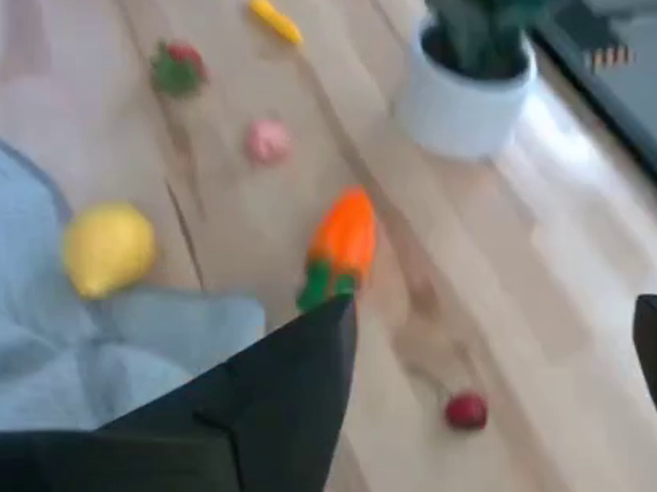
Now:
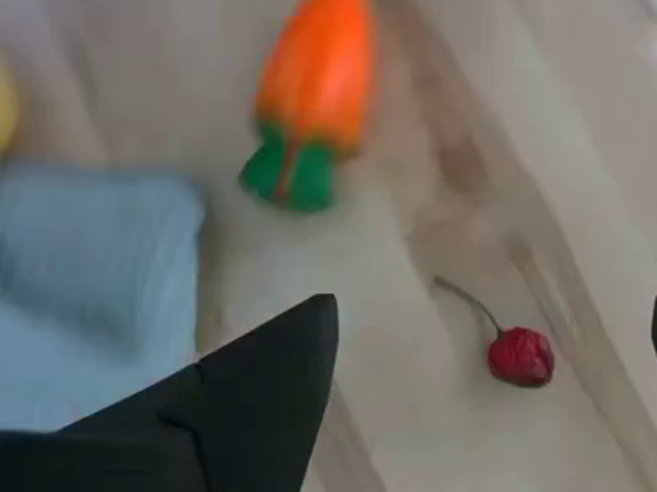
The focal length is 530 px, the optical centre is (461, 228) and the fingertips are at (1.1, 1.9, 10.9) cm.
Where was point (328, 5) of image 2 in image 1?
[351, 203]
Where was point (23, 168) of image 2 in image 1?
[144, 291]
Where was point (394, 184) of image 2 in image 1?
[383, 311]
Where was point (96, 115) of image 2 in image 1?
[197, 263]
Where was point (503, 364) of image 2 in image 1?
[455, 414]
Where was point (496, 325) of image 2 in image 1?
[449, 393]
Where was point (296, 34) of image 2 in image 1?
[333, 218]
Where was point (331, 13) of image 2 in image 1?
[353, 207]
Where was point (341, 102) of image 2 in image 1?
[360, 253]
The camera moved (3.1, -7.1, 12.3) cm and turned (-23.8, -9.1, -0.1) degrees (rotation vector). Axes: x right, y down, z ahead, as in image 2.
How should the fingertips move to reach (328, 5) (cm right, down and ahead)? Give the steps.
In image 1: (351, 203)
Lens distortion: small
Without the rotation = (351, 203) rotated by (23.8, 9.1, 0.1) degrees = (431, -34)
Disparity in x = 431 - 328 = 103 px
Pixels from centre = 431 - 461 = -30 px
Depth = (focal length * move right - pixels from centre * move ahead) / disparity = (530 * 3.1 - (-30) * 12.3) / 103 = (1643 - (-369)) / 103 = 2012 / 103 = 19.5 cm
Right of the camera = (x - centre x) * depth / focal length = (328 - 461) * 19.5 / 530 = -4.9 cm
Down from the camera = (y - centre y) * depth / focal length = (5 - 228) * 19.5 / 530 = -8.2 cm
From the fingertips = (right, down, depth) - fingertips = (-4.9, -8.2, 19.5) - (1.1, 1.9, 10.9) = (-6.0, -10.1, 8.6) cm
Between the fingers? no
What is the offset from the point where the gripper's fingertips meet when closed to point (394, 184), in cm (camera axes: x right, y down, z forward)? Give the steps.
In image 1: (383, 311)
Lens distortion: small
Without the rotation = (383, 311) rotated by (23.8, 9.1, 0.1) degrees = (468, 87)
Disparity in y = 87 - 184 = -97 px
Pixels from centre = 87 - 228 = -141 px
Depth = (focal length * move down - pixels from centre * move ahead) / disparity = (530 * (-7.1) - (-141) * 12.3) / (-97) = (-3763 - (-1734.3)) / (-97) = -2028.7 / (-97) = 20.9 cm
Right of the camera = (x - centre x) * depth / focal length = (394 - 461) * 20.9 / 530 = -2.6 cm
Down from the camera = (y - centre y) * depth / focal length = (184 - 228) * 20.9 / 530 = -1.7 cm
From the fingertips = (right, down, depth) - fingertips = (-2.6, -1.7, 20.9) - (1.1, 1.9, 10.9) = (-3.7, -3.6, 10.0) cm
Between the fingers? no
